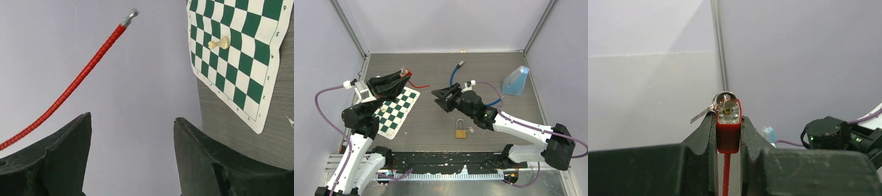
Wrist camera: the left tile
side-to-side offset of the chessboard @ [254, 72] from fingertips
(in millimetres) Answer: right: 212 millimetres
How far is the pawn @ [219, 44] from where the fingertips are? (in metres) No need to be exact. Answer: 0.40 metres
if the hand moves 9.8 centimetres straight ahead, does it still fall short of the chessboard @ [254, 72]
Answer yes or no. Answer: yes
